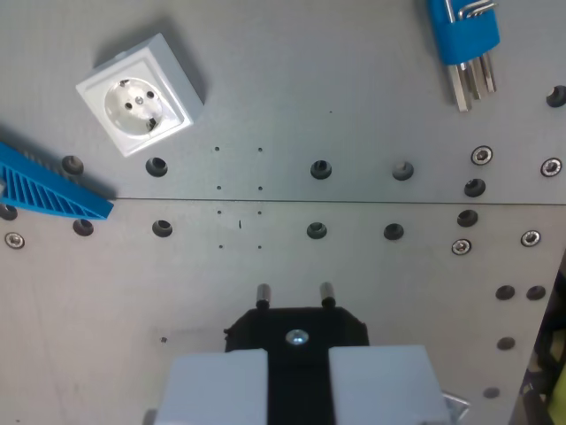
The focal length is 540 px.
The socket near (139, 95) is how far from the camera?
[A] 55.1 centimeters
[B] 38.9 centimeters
B
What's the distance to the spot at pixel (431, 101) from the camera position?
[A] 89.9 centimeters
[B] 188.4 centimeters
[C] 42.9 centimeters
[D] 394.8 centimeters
C
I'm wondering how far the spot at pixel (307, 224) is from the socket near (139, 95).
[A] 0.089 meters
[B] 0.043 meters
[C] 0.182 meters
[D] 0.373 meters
C
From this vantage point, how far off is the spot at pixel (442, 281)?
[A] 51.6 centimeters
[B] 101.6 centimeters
A
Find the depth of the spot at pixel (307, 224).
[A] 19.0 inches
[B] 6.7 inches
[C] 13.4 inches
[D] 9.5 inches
A
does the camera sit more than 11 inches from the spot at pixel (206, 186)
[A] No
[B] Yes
B
